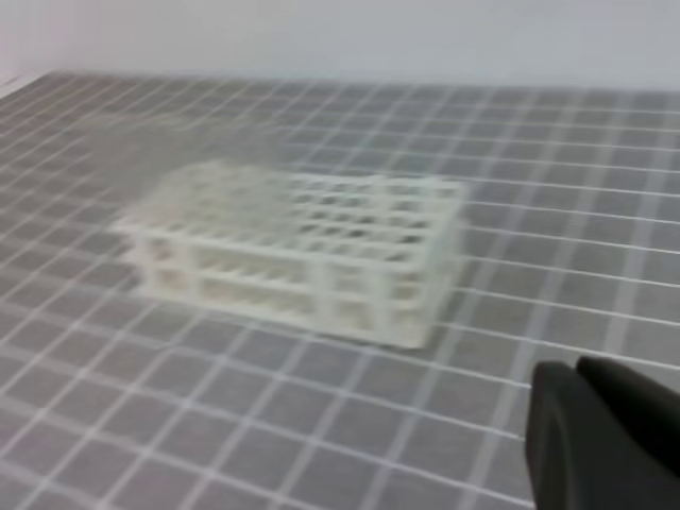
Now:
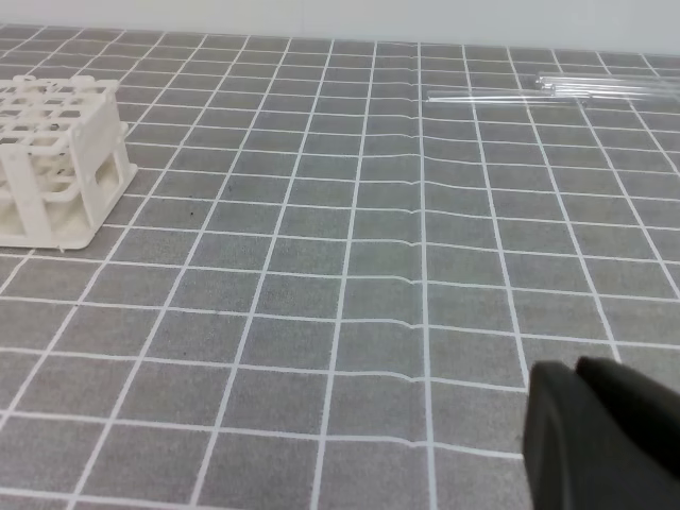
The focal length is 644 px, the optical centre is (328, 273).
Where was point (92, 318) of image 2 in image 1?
[428, 432]
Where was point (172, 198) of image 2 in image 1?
[501, 297]
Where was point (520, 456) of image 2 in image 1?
out of view
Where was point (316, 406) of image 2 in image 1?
out of view
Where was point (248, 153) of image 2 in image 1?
[580, 246]
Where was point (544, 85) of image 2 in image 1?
out of view
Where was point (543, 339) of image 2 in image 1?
out of view
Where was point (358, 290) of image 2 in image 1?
out of view
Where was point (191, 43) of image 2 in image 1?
[518, 98]
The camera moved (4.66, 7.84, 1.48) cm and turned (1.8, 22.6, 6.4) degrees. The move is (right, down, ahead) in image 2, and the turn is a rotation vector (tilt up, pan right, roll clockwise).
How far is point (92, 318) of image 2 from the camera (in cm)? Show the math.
Same point in image 1: (428, 432)
Lens distortion: small
Without the rotation = (428, 432) rotated by (-1.8, -22.6, -6.4) degrees = (189, 458)
Shift in y = 458 − 318 = 140 px
Pixels from centre = 458 − 273 = 185 px
Depth = (focal length × move down − pixels from centre × move ahead) / shift = (644 × 7.84 − 185 × 1.48) / 140 = (5048.96 − 273.8) / 140 = 4775.16 / 140 = 34.1 cm
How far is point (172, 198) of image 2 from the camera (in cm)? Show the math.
Same point in image 1: (501, 297)
Lens distortion: small
Without the rotation = (501, 297) rotated by (-1.8, -22.6, -6.4) degrees = (246, 312)
Shift in y = 312 − 198 = 114 px
Pixels from centre = 312 − 273 = 39 px
Depth = (focal length × move down − pixels from centre × move ahead) / shift = (644 × 7.84 − 39 × 1.48) / 114 = (5048.96 − 57.72) / 114 = 4991.24 / 114 = 43.8 cm
